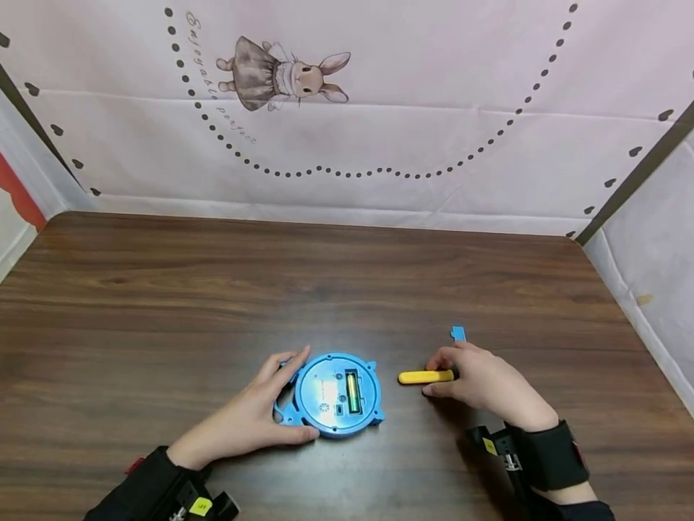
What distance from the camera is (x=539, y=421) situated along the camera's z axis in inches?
13.94

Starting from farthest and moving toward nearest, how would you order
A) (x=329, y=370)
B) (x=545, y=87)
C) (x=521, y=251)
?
(x=521, y=251) > (x=545, y=87) > (x=329, y=370)

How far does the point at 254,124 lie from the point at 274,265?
24.6cm

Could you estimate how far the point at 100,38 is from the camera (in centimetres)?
40.4

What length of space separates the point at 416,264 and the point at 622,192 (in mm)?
382

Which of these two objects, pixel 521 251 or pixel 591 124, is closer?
pixel 591 124

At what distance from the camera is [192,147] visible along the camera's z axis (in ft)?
1.728

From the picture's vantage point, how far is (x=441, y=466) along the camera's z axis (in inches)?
16.63

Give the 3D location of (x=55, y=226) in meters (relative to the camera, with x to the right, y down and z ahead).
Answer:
(-0.526, -0.069, 0.603)

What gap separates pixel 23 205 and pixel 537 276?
0.886 meters

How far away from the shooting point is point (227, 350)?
0.477m

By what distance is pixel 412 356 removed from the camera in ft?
1.654

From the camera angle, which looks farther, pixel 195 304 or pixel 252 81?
pixel 195 304

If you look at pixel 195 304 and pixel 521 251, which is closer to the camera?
pixel 195 304

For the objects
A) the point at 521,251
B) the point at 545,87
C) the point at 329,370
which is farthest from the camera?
the point at 521,251

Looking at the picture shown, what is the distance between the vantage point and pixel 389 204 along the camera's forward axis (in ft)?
2.133

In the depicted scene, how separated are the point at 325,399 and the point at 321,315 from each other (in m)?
0.146

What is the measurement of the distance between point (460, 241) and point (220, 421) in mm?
532

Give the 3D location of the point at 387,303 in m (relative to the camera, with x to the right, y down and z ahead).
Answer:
(0.063, 0.076, 0.562)

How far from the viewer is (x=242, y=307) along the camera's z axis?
526 millimetres

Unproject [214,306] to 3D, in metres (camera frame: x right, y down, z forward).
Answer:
(-0.200, 0.076, 0.521)

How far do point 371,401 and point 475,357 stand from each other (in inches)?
5.36

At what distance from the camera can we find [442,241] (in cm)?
69.0
